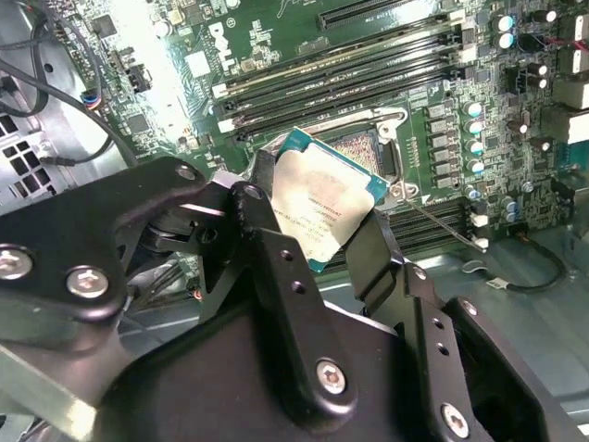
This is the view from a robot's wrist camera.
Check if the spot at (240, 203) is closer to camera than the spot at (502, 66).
Yes.
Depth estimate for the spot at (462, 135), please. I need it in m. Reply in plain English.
About 0.250 m.
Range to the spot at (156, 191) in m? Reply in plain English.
Roughly 0.090 m from the viewpoint.
